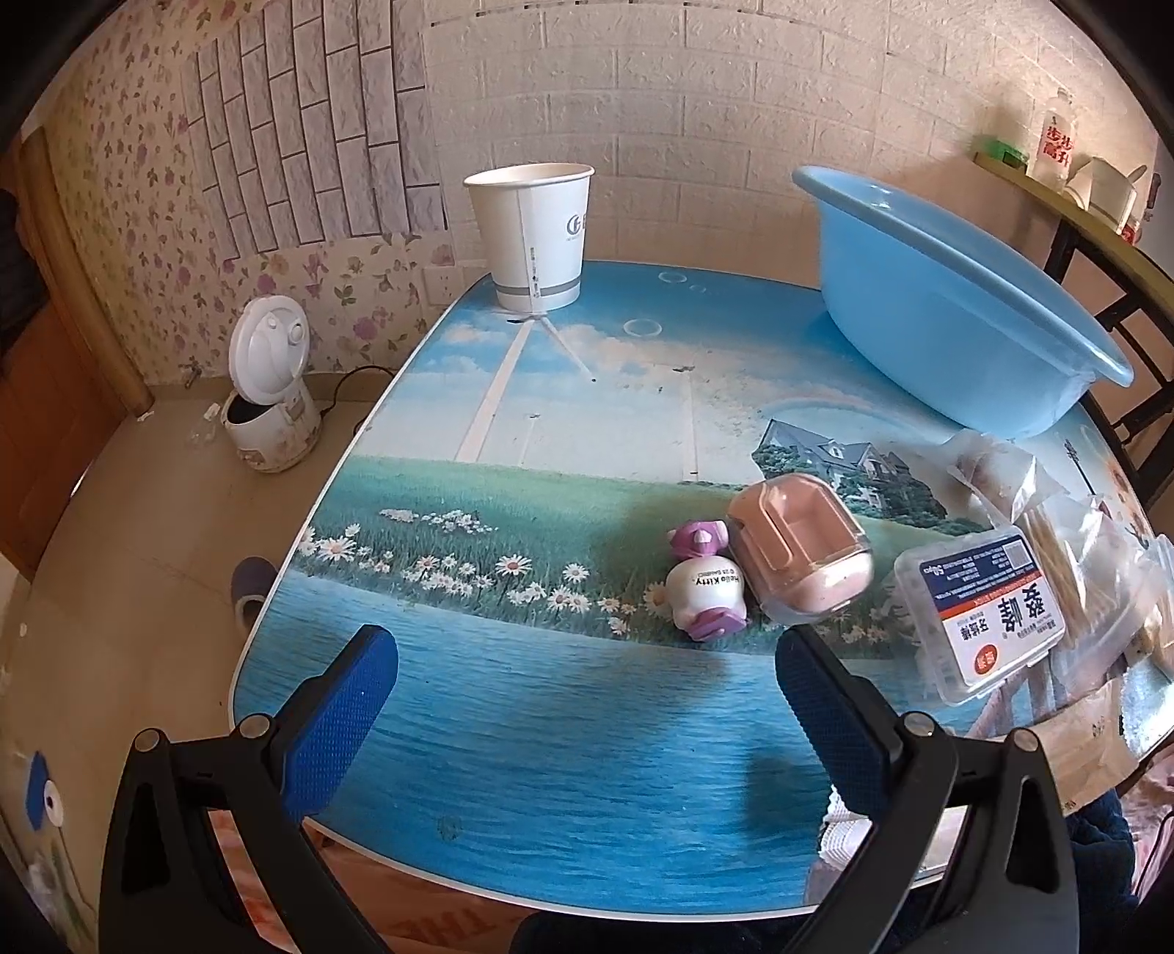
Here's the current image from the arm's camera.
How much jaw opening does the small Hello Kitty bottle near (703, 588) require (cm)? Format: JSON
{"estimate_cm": 2.2}
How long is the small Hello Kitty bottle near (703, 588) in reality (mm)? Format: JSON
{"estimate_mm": 34}
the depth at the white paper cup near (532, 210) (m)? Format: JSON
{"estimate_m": 0.199}
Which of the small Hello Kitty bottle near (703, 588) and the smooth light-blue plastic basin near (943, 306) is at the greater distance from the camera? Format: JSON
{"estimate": "smooth light-blue plastic basin"}
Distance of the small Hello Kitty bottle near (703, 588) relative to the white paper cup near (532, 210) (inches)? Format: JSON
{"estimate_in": 7.9}
